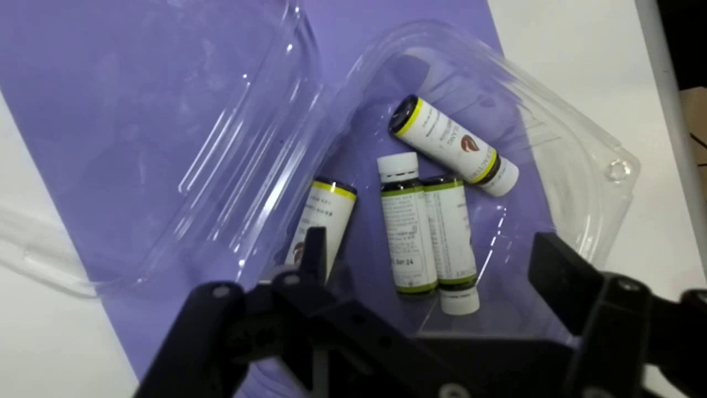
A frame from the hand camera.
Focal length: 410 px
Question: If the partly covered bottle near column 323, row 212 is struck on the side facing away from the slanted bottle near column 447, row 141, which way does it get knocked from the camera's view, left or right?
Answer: Right

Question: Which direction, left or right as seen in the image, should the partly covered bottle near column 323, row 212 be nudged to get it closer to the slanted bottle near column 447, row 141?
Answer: Right

